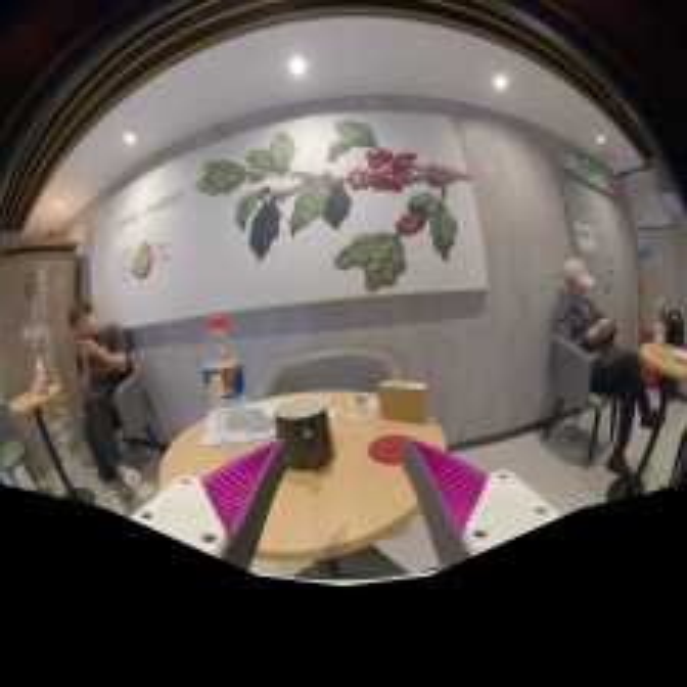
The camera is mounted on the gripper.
<question>If I'm looking through this camera, how far away is the spot at (357, 384)?</question>
<answer>1.31 meters or so.</answer>
<question>If I'm looking through this camera, how far away is the spot at (443, 394)?</question>
<answer>1.55 meters or so.</answer>
<question>If I'm looking through this camera, how far away is the spot at (455, 400)?</question>
<answer>1.56 meters or so.</answer>
<question>If I'm looking through this camera, how far away is the spot at (222, 148)?</question>
<answer>1.28 meters or so.</answer>
